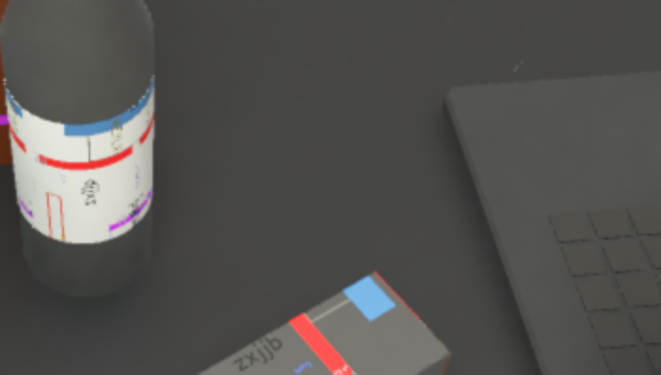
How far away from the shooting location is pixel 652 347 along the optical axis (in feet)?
1.92

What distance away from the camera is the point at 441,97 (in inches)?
27.02

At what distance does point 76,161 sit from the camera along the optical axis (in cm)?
51.1

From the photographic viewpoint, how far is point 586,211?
63.1 cm

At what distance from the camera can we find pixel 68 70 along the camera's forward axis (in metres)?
0.47
